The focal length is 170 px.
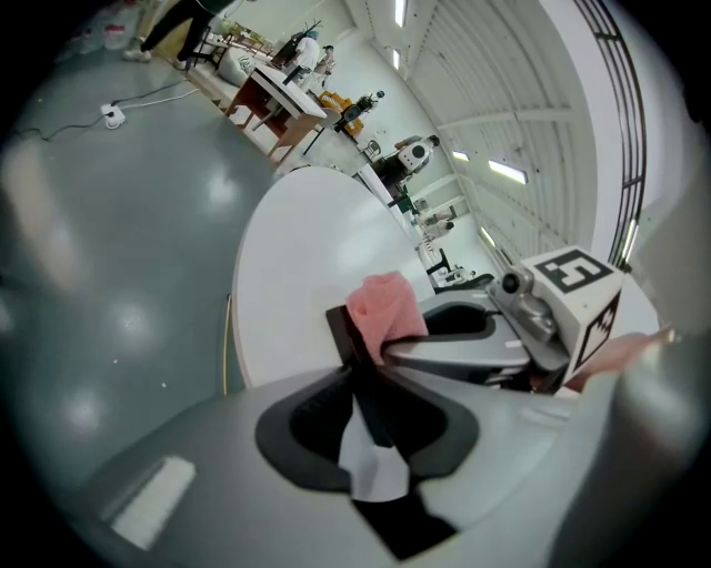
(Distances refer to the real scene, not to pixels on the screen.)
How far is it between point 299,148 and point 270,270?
2905 mm

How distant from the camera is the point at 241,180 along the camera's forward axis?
2.673ft

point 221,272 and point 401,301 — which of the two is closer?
point 401,301

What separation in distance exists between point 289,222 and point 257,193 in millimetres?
1115

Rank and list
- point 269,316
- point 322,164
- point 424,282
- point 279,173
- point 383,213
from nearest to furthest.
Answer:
point 269,316
point 383,213
point 424,282
point 279,173
point 322,164

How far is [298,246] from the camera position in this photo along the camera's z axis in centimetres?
12.3

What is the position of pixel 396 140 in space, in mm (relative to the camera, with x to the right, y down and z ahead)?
(1235, -4800, 4536)

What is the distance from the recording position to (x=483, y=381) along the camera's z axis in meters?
0.093

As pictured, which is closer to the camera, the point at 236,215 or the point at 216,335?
the point at 216,335

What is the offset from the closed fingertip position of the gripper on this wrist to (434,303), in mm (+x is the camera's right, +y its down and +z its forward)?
(68, -33, 49)

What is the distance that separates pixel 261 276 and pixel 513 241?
18.302ft

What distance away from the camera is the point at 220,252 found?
2.097ft

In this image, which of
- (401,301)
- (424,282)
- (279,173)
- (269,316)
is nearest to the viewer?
(269,316)

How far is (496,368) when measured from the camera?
0.297ft

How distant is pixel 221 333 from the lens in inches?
21.53

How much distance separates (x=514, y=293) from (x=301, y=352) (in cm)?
17.4

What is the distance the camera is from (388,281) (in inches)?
4.41

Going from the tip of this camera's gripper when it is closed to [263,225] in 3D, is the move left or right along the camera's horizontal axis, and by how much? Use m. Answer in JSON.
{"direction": "left", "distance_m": 0.073}

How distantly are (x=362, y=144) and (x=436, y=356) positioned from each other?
6.756 m

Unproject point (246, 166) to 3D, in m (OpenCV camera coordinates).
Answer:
(-0.756, -0.782, 0.862)

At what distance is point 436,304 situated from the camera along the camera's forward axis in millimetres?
156

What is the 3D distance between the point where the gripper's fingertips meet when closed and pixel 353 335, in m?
0.021

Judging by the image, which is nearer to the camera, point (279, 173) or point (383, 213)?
point (383, 213)

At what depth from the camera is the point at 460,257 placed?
5.370 m

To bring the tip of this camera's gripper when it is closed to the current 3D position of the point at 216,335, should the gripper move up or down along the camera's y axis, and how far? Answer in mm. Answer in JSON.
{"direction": "down", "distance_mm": 154}

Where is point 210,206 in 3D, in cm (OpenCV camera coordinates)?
(-74.2, -38.3, 63.2)

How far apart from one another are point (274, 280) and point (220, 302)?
0.721 m
